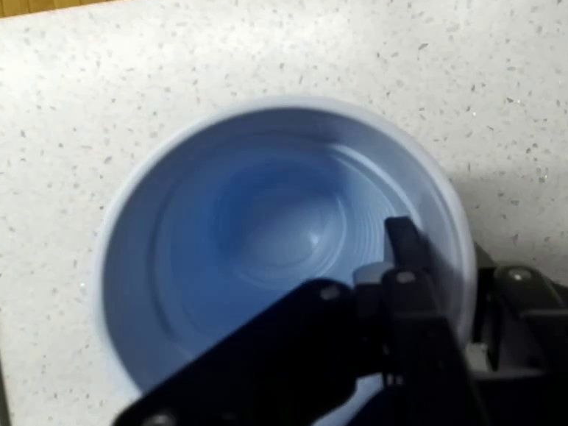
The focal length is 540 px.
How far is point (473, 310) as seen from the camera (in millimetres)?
135

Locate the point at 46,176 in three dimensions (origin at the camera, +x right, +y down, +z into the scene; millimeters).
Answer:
(-114, -18, 271)

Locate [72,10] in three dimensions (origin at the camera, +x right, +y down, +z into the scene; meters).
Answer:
(-0.099, -0.095, 0.258)

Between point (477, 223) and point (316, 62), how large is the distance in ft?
0.337

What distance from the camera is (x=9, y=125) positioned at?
0.888 ft

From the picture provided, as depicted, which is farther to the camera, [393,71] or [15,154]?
[15,154]

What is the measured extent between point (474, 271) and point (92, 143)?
0.643 ft

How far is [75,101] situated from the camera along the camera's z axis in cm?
26.3

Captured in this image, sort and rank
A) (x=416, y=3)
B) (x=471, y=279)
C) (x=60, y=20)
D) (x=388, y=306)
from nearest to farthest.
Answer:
(x=388, y=306)
(x=471, y=279)
(x=416, y=3)
(x=60, y=20)

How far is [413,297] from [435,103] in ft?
0.466

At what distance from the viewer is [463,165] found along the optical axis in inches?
9.21

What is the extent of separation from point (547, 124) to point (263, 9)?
136 millimetres

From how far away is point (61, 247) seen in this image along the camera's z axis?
0.897 feet

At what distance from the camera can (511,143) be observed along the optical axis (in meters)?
0.229

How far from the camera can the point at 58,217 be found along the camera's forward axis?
272 millimetres

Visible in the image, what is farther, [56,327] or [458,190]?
[56,327]

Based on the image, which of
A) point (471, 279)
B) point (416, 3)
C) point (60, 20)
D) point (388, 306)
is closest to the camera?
point (388, 306)

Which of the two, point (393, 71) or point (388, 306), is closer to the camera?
point (388, 306)

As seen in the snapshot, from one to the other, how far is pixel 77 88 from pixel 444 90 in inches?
6.75

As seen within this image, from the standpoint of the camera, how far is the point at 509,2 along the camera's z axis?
0.729ft

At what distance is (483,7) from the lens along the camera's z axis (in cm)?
22.4

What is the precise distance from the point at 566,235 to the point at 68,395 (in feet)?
0.827

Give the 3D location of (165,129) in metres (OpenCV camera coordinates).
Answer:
(-0.055, -0.039, 0.257)
